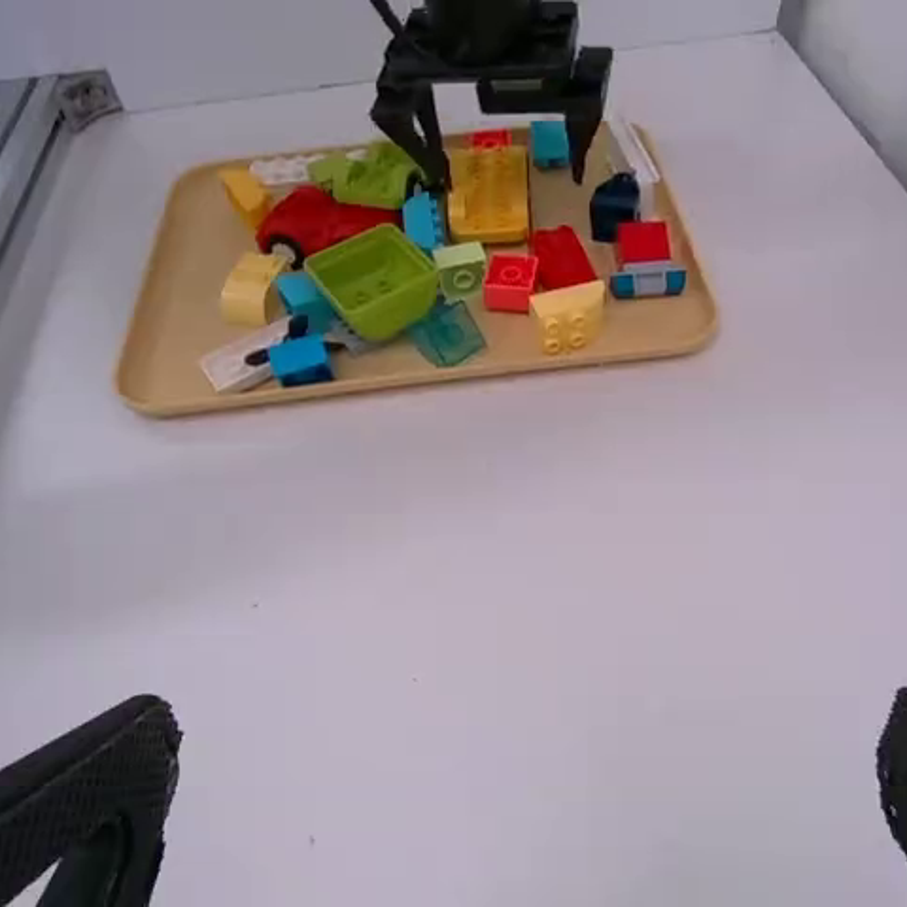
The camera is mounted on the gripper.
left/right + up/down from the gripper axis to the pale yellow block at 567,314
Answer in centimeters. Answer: Right 2.0 cm / down 4.2 cm.
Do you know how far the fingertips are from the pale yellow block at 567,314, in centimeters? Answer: 37.1 cm.
